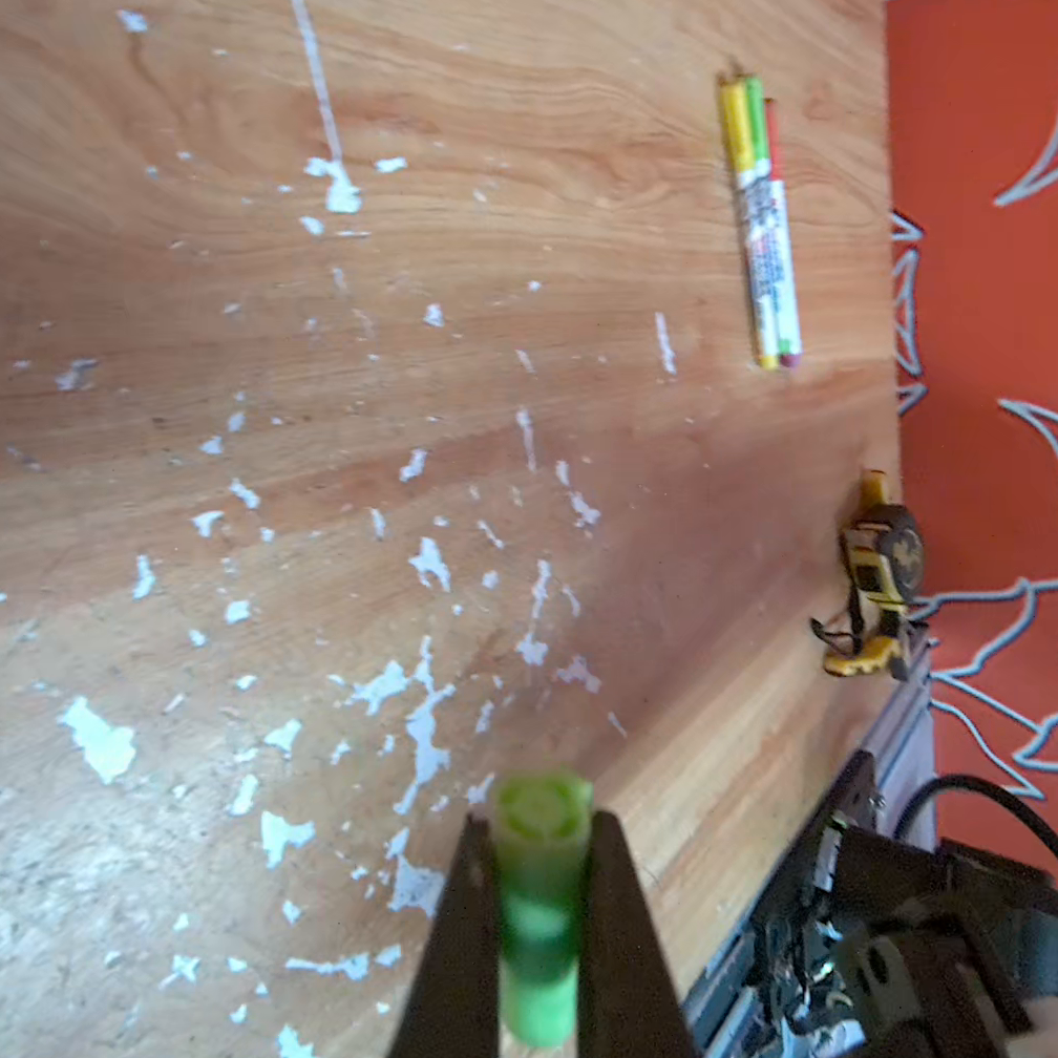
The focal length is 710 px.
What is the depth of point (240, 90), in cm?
17.7
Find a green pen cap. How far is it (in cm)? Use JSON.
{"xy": [542, 823], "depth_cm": 8.5}
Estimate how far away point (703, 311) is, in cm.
35.4
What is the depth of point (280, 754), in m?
0.187
